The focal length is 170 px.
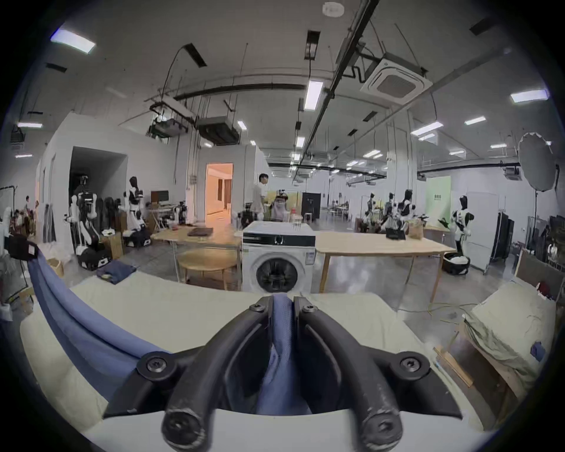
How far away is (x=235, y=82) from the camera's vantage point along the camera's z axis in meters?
3.995

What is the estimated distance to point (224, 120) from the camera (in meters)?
4.282

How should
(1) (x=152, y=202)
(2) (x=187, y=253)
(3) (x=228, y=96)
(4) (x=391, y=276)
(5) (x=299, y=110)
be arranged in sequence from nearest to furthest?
(2) (x=187, y=253)
(4) (x=391, y=276)
(1) (x=152, y=202)
(3) (x=228, y=96)
(5) (x=299, y=110)

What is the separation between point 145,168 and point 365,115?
9.020 m

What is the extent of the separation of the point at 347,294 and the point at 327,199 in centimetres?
773.1

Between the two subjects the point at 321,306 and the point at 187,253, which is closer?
the point at 321,306

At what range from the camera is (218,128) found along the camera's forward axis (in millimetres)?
4498

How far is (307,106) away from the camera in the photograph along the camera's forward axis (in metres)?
3.425

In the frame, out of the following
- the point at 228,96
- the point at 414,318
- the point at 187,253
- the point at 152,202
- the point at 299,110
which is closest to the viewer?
the point at 414,318

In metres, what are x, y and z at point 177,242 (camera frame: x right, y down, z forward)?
(-0.958, 0.147, 1.342)

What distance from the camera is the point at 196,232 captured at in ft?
5.096

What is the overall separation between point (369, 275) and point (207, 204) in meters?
6.425

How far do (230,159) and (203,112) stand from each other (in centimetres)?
222.8

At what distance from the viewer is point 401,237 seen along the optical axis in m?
1.713

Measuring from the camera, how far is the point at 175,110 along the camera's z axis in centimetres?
311.0

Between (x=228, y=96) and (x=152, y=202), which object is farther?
(x=228, y=96)

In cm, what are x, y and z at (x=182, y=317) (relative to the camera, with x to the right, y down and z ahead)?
(-47.0, 43.0, 62.5)

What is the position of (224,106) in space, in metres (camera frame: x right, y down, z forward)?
(-2.627, -5.464, 6.064)

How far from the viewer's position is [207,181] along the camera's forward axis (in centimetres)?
621.5

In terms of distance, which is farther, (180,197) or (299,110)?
(299,110)

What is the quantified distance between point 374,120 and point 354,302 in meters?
8.690

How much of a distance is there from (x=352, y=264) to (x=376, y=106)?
6.483 m

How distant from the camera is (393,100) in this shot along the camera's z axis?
2.216 metres
